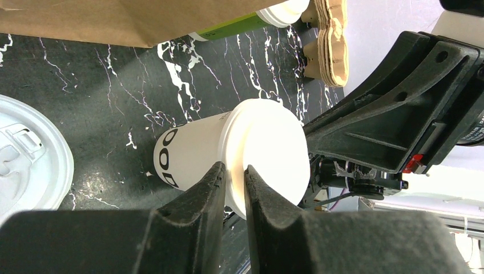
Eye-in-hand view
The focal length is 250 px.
How far must the end effector move forward until its tips are level with the brown paper bag at pixel (133,23) (cm)? Answer: 10.9
left or right of the jaws: the brown paper bag at pixel (133,23) Answer: left
